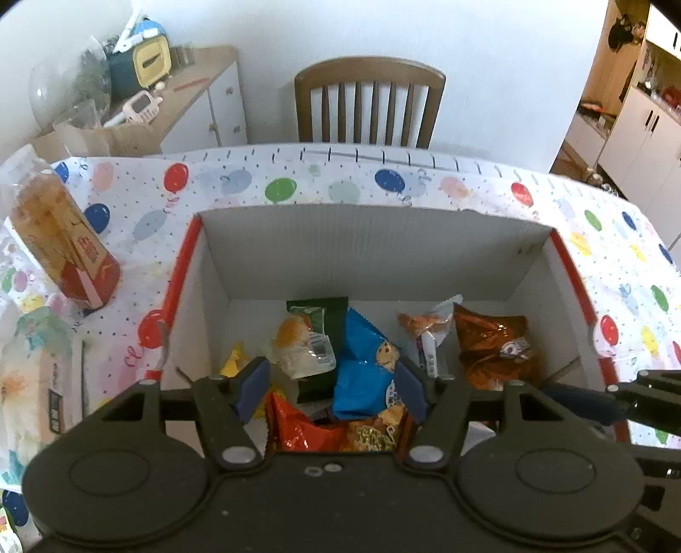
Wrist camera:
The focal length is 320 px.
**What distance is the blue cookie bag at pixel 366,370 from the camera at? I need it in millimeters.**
Approximately 204 millimeters.

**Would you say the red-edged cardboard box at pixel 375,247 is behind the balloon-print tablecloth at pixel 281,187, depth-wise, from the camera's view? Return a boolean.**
False

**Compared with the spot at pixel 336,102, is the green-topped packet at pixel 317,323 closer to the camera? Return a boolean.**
True

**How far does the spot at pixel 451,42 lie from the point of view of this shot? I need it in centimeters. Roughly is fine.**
Approximately 73 centimeters.

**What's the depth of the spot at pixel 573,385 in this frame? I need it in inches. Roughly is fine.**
Approximately 7 inches.

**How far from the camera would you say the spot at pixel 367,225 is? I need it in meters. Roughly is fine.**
Approximately 0.22 meters.

